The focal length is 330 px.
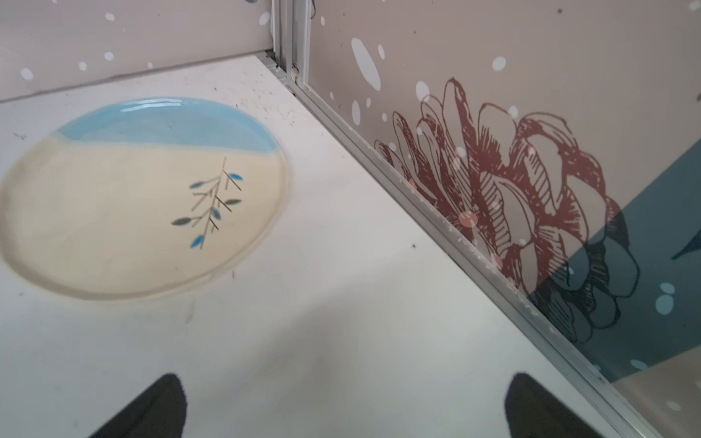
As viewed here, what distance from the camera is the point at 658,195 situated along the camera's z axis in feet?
0.701

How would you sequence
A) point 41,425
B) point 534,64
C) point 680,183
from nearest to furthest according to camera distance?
point 41,425
point 680,183
point 534,64

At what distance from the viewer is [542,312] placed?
0.316 meters

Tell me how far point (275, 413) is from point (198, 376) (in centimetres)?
5.0

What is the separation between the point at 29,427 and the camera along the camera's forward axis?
0.551ft

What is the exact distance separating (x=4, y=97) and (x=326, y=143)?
1.146 ft

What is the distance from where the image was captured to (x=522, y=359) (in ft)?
0.772

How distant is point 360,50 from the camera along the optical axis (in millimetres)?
379

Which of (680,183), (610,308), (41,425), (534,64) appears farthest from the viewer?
(610,308)

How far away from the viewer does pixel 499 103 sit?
0.271 meters

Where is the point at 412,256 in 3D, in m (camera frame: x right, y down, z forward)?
(0.051, 0.029, 0.273)

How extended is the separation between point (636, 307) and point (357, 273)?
21.0cm

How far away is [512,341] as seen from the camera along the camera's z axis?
0.242 m

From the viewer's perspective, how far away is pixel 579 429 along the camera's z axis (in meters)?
0.074

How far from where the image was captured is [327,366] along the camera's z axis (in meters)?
0.210

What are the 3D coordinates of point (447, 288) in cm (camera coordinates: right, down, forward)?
(7.6, 5.0, 26.0)

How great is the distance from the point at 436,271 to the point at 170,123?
0.275 metres

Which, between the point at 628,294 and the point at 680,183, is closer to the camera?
the point at 680,183

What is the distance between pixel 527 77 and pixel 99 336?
13.25 inches

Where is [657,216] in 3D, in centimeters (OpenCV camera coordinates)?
(20.3, -0.2, 21.9)

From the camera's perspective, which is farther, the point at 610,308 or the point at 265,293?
the point at 610,308

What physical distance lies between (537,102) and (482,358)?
18.1 centimetres

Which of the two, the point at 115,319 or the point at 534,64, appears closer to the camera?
the point at 115,319
